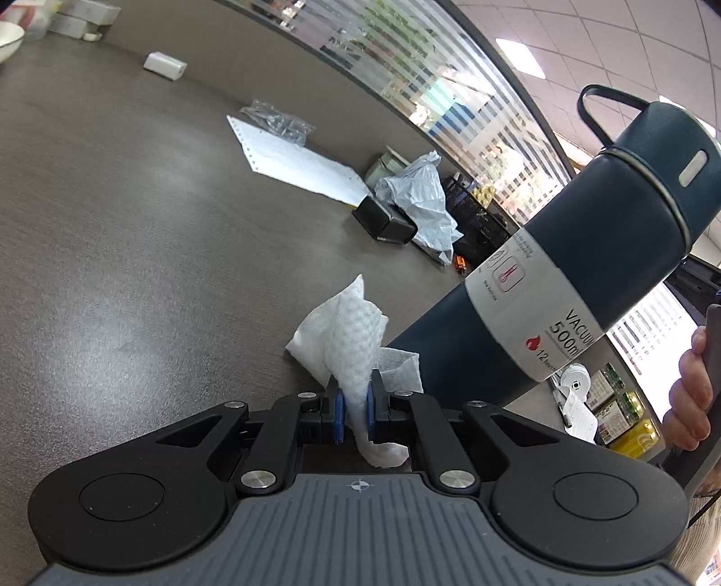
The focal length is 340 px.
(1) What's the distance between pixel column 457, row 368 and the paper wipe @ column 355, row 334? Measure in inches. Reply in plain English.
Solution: Roughly 2.0 in in a straight line.
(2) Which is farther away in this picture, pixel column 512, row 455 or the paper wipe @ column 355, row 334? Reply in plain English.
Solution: The paper wipe @ column 355, row 334, I'd say.
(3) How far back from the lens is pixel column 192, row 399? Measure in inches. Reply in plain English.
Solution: That's 4.3 in.
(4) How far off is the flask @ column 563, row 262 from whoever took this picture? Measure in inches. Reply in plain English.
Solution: It's about 4.4 in away.
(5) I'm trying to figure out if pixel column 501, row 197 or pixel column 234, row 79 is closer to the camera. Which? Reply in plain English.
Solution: I'd say pixel column 234, row 79.
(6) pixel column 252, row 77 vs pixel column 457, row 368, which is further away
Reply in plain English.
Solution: Probably pixel column 252, row 77.
